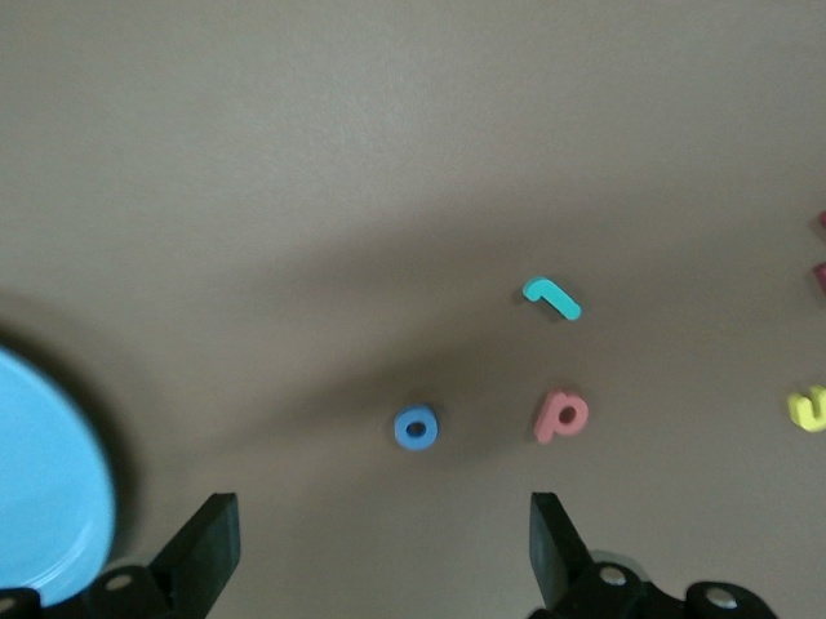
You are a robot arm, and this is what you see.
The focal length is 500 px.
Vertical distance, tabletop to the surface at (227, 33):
0.000 meters.
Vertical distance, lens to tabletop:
0.262 meters.
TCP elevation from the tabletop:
0.118 meters.
